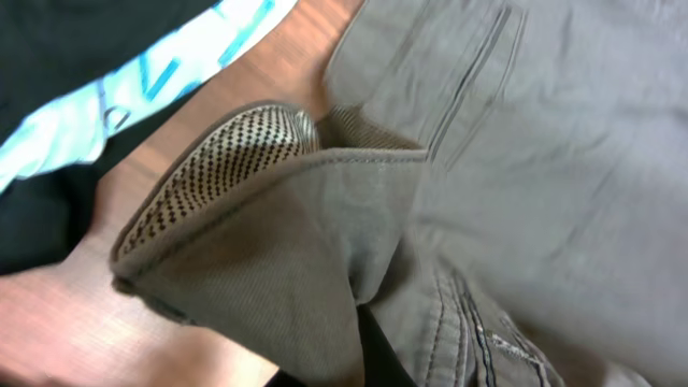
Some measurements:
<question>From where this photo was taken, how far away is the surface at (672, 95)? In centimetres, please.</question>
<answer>30.1 centimeters</answer>
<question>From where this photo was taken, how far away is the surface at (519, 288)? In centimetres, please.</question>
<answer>27.8 centimeters</answer>
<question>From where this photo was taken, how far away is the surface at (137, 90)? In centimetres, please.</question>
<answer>21.6 centimeters</answer>
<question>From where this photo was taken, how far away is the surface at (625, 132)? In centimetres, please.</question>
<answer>29.6 centimeters</answer>
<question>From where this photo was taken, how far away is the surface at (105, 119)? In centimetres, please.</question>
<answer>21.6 centimeters</answer>
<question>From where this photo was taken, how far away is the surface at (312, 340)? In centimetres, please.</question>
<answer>7.0 centimeters</answer>
